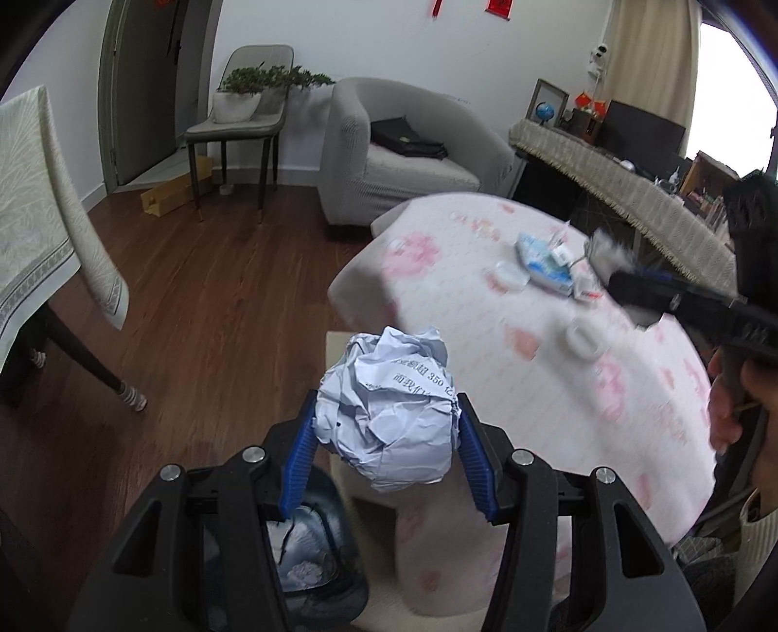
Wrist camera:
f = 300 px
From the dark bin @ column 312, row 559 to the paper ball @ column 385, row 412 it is 54 cm.
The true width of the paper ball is 5 cm.
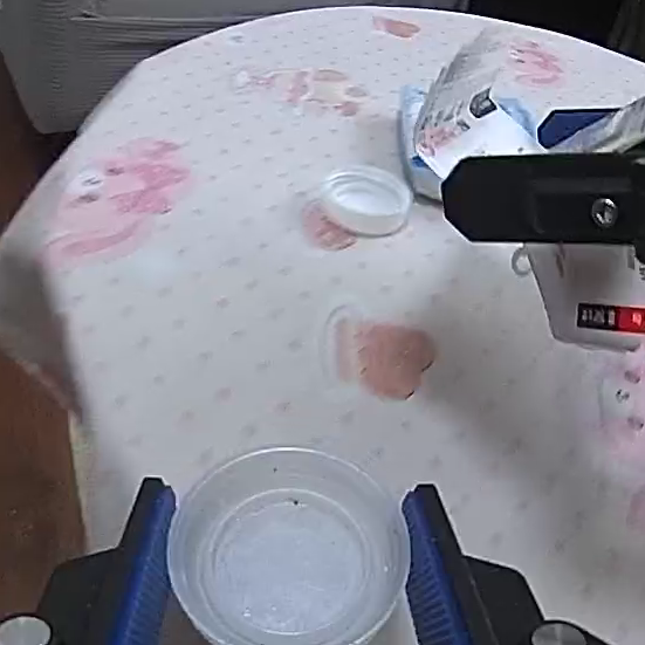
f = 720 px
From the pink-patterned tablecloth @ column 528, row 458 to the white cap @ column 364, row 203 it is 11 cm.
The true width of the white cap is 3 cm.
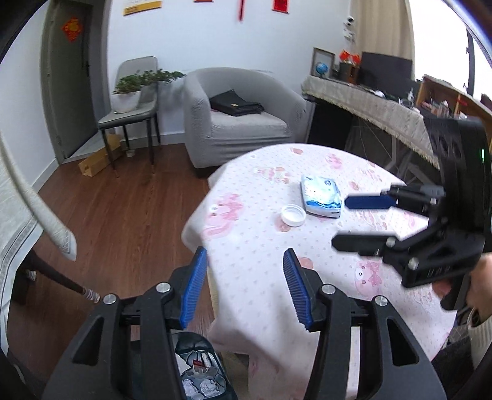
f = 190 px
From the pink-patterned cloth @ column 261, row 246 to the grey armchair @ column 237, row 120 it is 96 cm.
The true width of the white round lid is 3 cm.
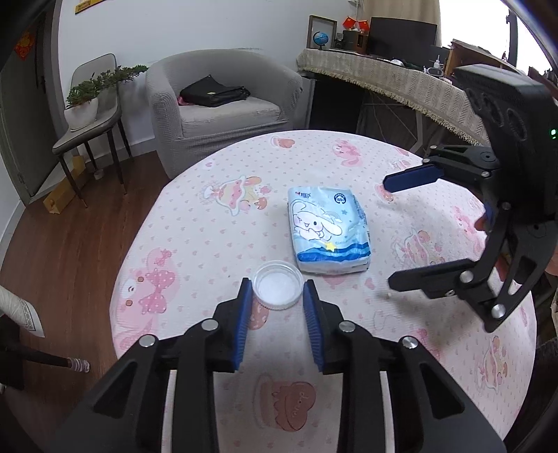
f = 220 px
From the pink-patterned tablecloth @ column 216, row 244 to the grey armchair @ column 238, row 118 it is 84 cm.
